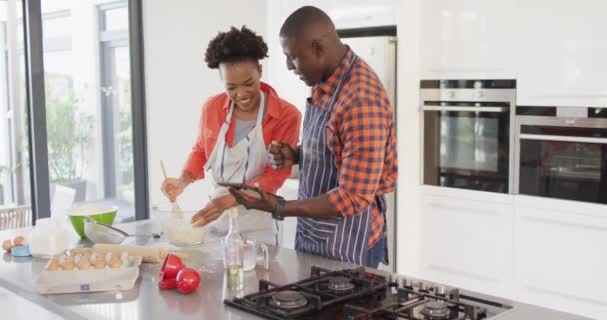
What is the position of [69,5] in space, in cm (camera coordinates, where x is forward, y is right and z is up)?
(423, -146, 96)

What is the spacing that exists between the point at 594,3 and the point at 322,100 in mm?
1582

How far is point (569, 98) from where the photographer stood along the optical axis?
3.01 meters

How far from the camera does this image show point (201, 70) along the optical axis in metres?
4.49

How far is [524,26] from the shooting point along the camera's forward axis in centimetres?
313

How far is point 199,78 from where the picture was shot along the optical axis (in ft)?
14.7

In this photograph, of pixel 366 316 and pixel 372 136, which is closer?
pixel 366 316

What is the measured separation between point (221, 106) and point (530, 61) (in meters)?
1.49

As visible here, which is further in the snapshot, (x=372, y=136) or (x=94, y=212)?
(x=94, y=212)

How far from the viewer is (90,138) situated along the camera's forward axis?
14.7ft

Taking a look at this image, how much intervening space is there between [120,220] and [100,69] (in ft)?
3.29

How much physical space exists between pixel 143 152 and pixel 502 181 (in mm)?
2334

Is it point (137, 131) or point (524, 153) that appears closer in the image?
point (524, 153)

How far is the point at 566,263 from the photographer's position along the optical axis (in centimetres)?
308

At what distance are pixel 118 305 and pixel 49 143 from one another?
2799 mm

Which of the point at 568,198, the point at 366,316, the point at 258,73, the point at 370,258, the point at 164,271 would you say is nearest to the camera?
the point at 366,316

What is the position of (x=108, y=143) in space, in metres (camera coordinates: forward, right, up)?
(4.56, -1.31, 0.11)

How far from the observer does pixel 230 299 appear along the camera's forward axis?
1580 millimetres

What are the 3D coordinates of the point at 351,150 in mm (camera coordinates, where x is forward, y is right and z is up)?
(1813, 129, 25)

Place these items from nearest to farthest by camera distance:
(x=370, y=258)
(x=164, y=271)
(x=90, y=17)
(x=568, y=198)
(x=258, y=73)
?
(x=164, y=271)
(x=370, y=258)
(x=258, y=73)
(x=568, y=198)
(x=90, y=17)

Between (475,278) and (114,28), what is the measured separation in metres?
2.76

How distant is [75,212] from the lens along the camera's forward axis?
2.29 metres

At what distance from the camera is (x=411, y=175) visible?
355 cm
